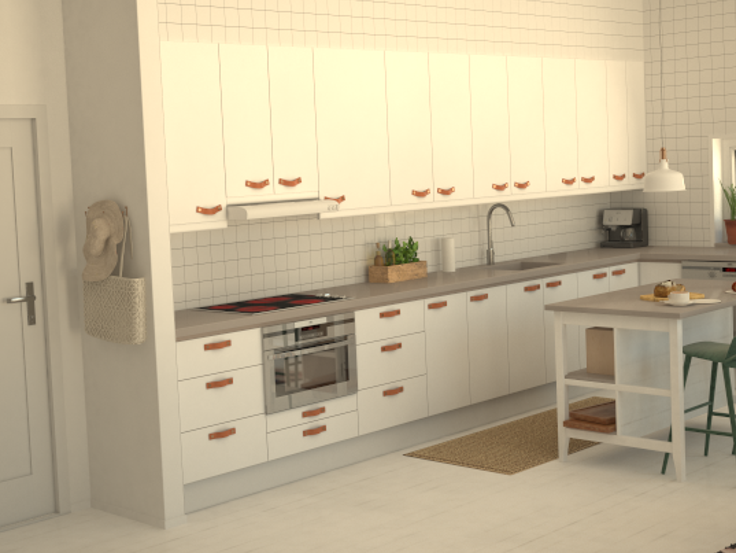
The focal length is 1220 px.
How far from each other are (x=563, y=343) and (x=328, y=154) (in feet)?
5.46

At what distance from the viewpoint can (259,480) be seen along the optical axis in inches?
248

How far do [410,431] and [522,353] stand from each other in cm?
111

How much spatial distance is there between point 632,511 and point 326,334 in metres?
1.81

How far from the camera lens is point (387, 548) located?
17.6ft

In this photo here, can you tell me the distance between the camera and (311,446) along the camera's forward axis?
6.50 meters

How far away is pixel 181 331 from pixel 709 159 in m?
4.83

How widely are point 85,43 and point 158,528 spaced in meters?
2.35

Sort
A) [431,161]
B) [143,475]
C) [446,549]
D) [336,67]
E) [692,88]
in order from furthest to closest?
1. [692,88]
2. [431,161]
3. [336,67]
4. [143,475]
5. [446,549]

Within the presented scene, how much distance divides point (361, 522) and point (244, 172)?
191 centimetres

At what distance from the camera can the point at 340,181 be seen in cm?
692

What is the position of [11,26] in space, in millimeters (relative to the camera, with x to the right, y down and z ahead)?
(-1703, -1193, 5691)

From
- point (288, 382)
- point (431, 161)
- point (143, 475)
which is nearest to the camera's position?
point (143, 475)

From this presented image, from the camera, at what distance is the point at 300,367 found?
6.40m

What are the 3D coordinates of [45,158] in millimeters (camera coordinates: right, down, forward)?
(-1574, -576, 5846)

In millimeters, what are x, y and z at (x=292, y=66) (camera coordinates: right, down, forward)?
(-412, -1146, 6604)

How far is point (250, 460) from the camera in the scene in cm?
617

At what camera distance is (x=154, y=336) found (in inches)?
222

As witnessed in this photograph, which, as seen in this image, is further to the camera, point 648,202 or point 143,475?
point 648,202

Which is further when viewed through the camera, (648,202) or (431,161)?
(648,202)

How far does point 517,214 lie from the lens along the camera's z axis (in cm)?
874

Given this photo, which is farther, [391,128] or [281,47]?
[391,128]

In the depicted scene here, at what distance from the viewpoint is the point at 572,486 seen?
625 cm
